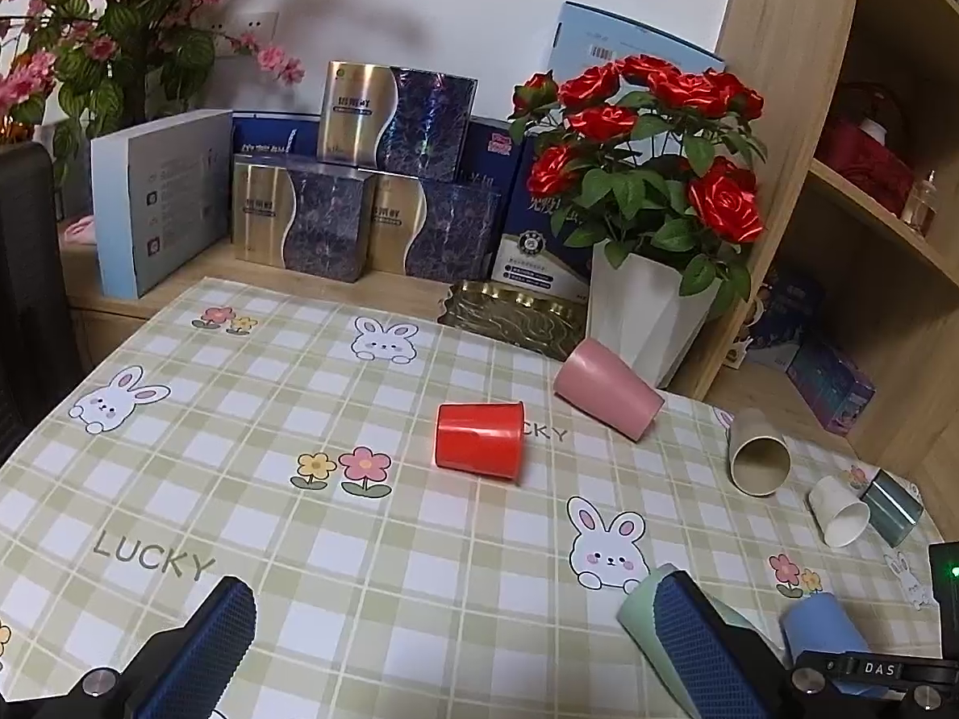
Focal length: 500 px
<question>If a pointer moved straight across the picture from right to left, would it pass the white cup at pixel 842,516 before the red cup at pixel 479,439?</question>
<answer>yes</answer>
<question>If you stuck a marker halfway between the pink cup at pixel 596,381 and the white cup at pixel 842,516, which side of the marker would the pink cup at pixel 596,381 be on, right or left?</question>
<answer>left</answer>
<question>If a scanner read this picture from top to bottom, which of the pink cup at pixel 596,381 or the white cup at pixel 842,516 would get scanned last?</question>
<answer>the white cup</answer>
